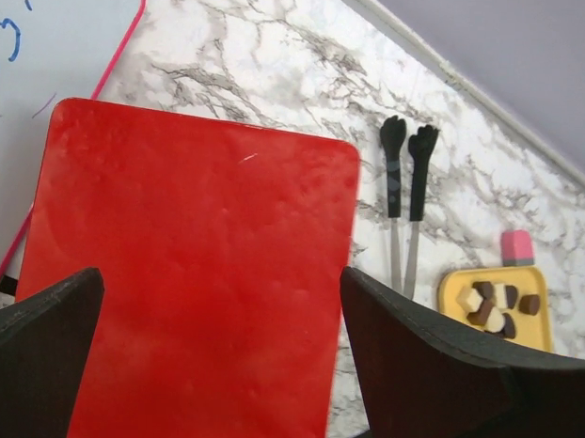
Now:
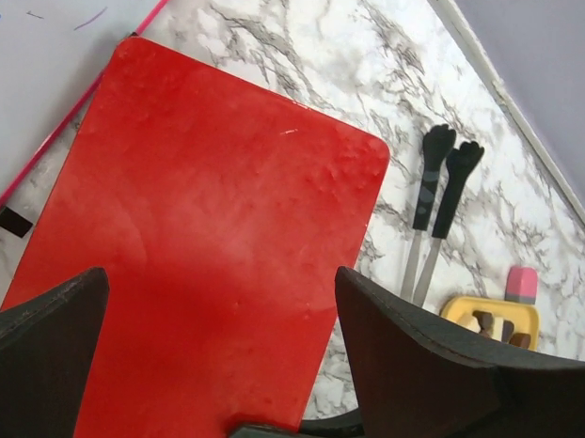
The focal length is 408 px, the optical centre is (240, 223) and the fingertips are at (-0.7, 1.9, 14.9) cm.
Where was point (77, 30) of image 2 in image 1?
[35, 117]
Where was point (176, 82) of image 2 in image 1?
[121, 134]
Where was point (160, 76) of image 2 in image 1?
[103, 133]
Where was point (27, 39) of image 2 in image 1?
out of view
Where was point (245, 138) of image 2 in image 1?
[205, 174]
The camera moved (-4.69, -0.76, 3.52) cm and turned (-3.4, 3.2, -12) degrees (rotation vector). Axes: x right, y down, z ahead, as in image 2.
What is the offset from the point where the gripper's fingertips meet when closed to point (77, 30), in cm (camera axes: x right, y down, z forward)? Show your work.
In image 1: (35, 117)
Lens distortion: small
With the camera's turn undone = (35, 117) rotated by (3.4, -3.2, 12) degrees = (32, 42)
Parallax in x = 32 - 77 = -45 px
Pixels from centre = 32 - 240 = -208 px
Depth = (focal length * move right - pixels from centre * move ahead) / parallax = (408 * (-4.69) - (-208) * 3.52) / (-45) = (-1913.52 - (-732.16)) / (-45) = -1181.36 / (-45) = 26.3 cm
Right of the camera = (x - centre x) * depth / focal length = (77 - 240) * 26.3 / 408 = -10.5 cm
Down from the camera = (y - centre y) * depth / focal length = (30 - 223) * 26.3 / 408 = -12.4 cm
From the fingertips = (right, down, depth) - fingertips = (-10.5, -12.4, 26.3) - (-0.7, 1.9, 14.9) = (-9.8, -14.3, 11.4) cm
Between the fingers? no
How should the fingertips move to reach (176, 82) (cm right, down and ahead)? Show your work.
In image 1: (121, 134)
Lens distortion: small
With the camera's turn undone = (121, 134) rotated by (3.4, -3.2, 12) degrees = (118, 81)
Parallax in x = 118 - 176 = -58 px
Pixels from centre = 118 - 240 = -122 px
Depth = (focal length * move right - pixels from centre * move ahead) / parallax = (408 * (-4.69) - (-122) * 3.52) / (-58) = (-1913.52 - (-429.44)) / (-58) = -1484.08 / (-58) = 25.6 cm
Right of the camera = (x - centre x) * depth / focal length = (176 - 240) * 25.6 / 408 = -4.0 cm
Down from the camera = (y - centre y) * depth / focal length = (82 - 223) * 25.6 / 408 = -8.8 cm
From the fingertips = (right, down, depth) - fingertips = (-4.0, -8.8, 25.6) - (-0.7, 1.9, 14.9) = (-3.3, -10.7, 10.7) cm
Between the fingers? no
